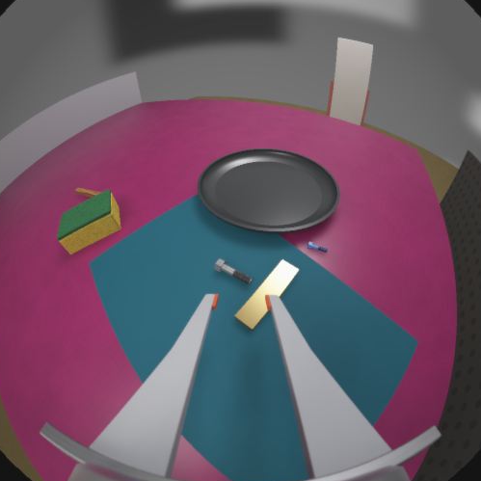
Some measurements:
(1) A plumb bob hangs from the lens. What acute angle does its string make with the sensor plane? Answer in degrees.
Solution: 51
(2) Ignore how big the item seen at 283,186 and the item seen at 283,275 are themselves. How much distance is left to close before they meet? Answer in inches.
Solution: 1.3
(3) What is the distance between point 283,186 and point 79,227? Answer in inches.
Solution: 12.4
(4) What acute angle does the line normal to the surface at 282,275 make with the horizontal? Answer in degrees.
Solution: 90
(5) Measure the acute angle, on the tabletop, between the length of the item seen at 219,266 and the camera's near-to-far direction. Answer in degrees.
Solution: 55
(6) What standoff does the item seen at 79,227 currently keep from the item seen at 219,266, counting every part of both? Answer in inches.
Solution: 6.5
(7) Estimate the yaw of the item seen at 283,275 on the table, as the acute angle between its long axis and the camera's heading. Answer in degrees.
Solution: 42
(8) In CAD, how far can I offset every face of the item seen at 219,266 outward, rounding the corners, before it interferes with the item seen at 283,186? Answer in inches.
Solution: 1.7
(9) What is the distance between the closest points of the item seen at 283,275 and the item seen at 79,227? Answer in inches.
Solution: 8.3
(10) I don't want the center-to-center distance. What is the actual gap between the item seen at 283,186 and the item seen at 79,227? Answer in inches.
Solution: 5.0
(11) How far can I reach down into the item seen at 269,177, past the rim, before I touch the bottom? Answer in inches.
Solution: 0.6
